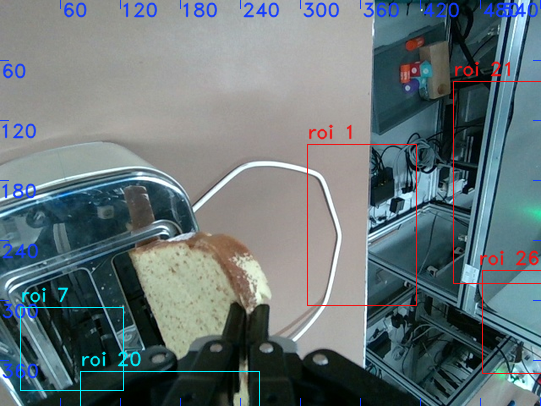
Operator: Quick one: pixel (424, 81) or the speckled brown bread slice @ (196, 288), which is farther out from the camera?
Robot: pixel (424, 81)
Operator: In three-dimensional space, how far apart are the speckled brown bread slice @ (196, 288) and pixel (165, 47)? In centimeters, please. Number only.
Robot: 30.6
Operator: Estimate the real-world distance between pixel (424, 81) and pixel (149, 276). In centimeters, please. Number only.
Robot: 174.0
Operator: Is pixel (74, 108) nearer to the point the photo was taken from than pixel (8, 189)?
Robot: no
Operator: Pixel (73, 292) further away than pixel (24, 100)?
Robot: no
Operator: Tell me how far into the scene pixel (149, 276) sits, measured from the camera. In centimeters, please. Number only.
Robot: 22.0
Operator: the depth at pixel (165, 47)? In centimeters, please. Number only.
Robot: 37.2
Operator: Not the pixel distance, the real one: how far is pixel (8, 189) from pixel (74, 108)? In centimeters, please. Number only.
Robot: 16.5
